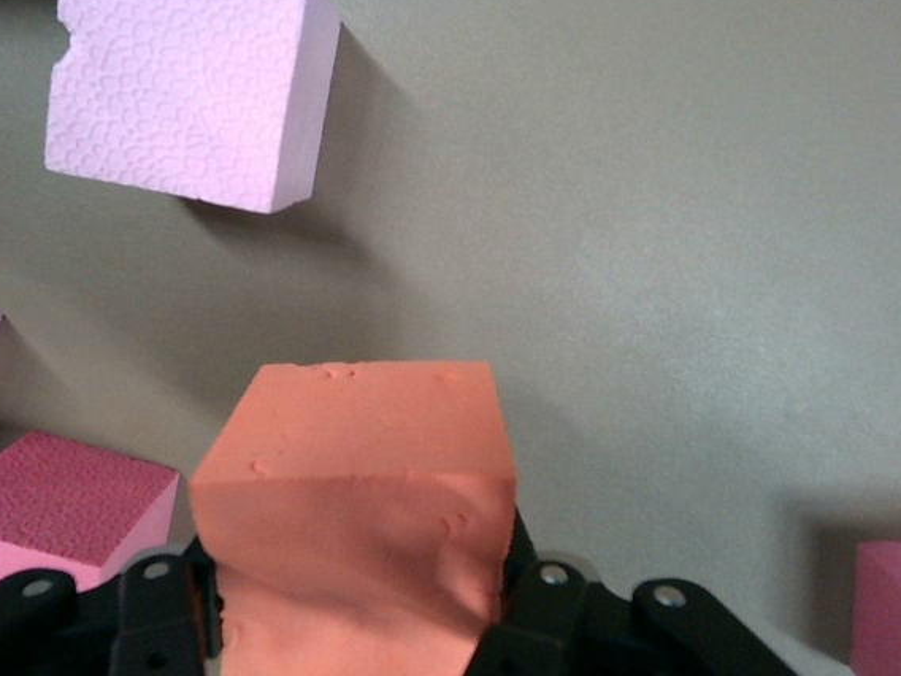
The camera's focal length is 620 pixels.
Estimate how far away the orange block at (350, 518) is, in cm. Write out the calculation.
Real size ≈ 5.7 cm
Endpoints: (195, 518), (513, 518)
Size in the image = 513 − 195 = 318 px
Depth = focal length × real size ÷ size in the image = 620 × 5.7 ÷ 318 = 11.1 cm
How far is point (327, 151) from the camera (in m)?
0.213
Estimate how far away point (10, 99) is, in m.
0.213
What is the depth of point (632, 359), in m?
0.226
